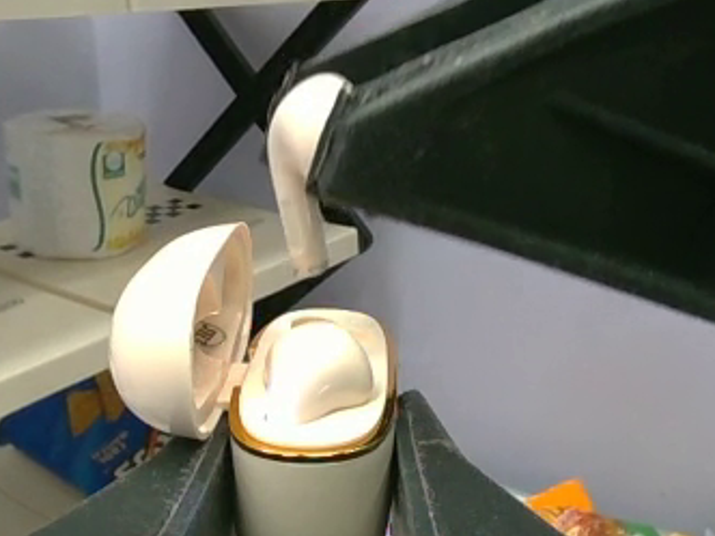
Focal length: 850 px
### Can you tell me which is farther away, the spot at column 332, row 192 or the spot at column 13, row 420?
I think the spot at column 13, row 420.

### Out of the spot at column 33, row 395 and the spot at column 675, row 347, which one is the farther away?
Probably the spot at column 675, row 347.

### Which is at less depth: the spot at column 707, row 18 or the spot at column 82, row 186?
Should be the spot at column 707, row 18.

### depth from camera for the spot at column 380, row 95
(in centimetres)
Approximately 12.0 centimeters.

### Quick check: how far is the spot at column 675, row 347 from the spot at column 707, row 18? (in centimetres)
Just about 60.8 centimeters.

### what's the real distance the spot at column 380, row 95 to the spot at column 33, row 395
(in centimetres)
Roughly 39.7 centimeters in a straight line.

